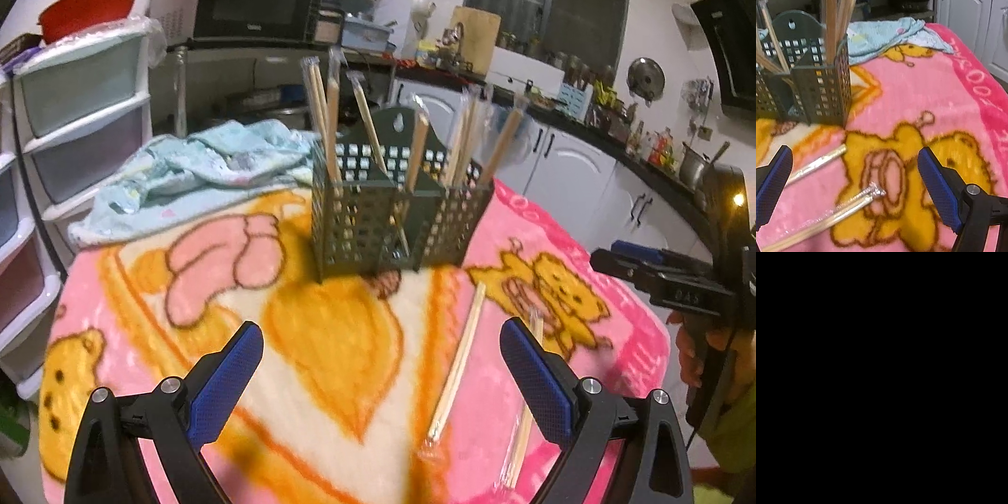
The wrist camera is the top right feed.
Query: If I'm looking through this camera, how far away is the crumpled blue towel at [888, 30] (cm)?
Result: 49.8 cm
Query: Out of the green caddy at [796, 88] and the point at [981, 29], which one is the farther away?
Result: The point at [981, 29]
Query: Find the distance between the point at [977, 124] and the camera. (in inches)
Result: 11.6 in
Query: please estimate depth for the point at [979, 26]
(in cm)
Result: 107.9 cm
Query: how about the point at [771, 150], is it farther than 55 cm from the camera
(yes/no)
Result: No
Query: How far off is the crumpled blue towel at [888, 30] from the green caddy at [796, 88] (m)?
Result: 0.365 m
